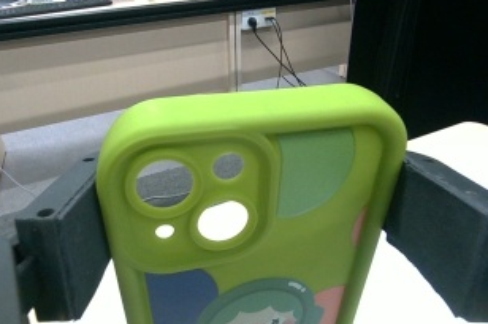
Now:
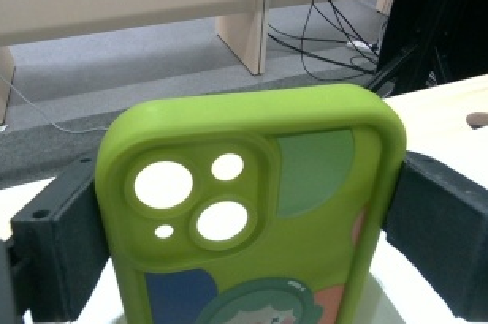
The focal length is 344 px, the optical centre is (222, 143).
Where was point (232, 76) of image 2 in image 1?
hidden
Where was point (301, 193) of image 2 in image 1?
moved
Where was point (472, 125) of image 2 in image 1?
hidden
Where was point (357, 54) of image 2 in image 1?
hidden
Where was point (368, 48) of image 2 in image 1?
hidden
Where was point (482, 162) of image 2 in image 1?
hidden
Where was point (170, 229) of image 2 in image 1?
moved
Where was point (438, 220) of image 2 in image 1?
on the gripper
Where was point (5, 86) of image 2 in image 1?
out of view
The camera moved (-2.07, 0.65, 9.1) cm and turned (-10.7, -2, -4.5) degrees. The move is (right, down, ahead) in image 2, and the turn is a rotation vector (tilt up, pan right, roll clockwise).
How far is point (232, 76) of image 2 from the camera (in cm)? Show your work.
Same point in image 1: hidden, so can't triangulate
Estimated depth ≈ 171.3 cm
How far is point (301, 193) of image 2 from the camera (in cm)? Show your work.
Same point in image 1: it moved, so can't triangulate
Estimated depth ≈ 8.5 cm
